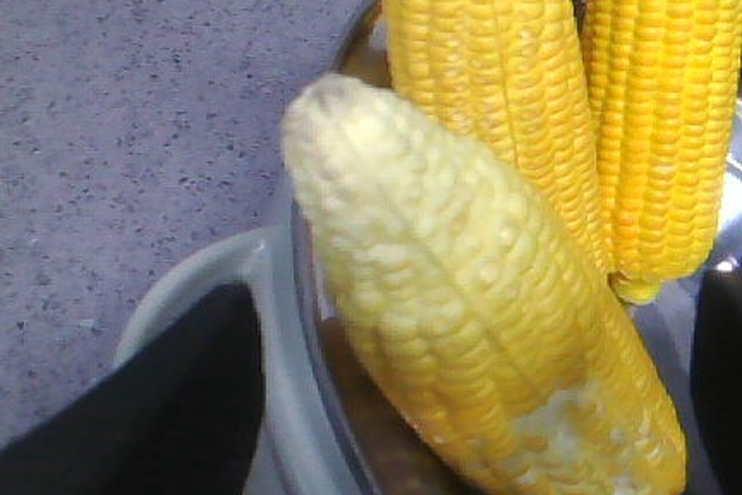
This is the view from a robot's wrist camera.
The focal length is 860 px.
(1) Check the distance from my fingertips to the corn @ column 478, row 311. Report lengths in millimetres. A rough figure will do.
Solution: 18 mm.
